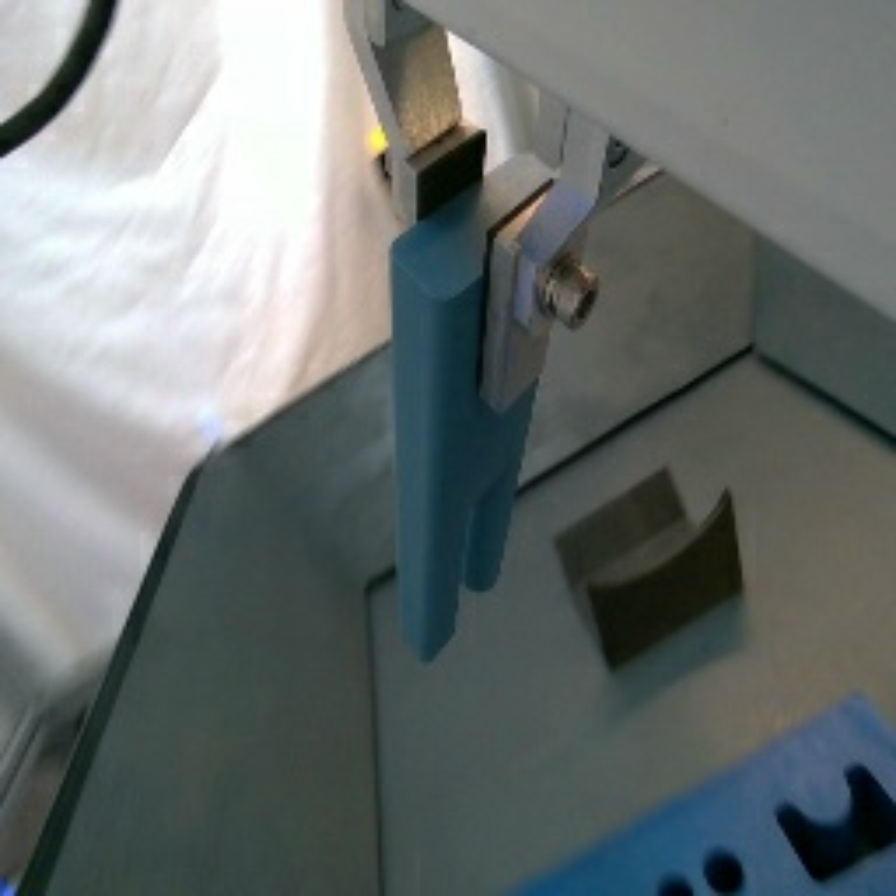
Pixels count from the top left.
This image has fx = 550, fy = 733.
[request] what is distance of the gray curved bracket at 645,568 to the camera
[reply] about 41.6 cm
